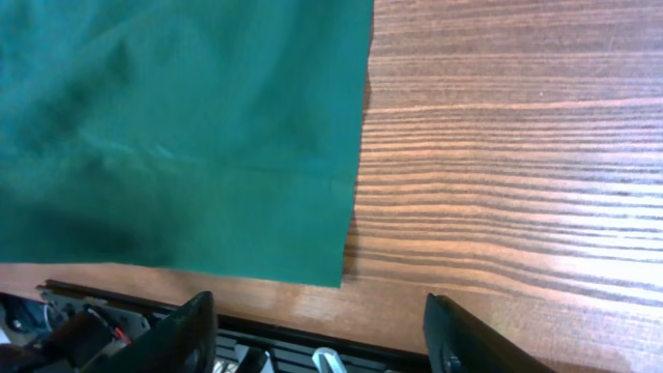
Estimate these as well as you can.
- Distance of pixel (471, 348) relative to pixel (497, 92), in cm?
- Looks like 18.2 centimetres.
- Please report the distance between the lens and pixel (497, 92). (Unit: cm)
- About 20.6 centimetres.
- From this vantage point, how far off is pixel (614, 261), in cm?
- Close to 22.3 centimetres.
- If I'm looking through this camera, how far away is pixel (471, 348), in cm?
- That's 6.7 centimetres.
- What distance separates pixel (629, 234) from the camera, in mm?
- Looks like 212 millimetres.
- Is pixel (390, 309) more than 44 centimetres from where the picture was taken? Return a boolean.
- False
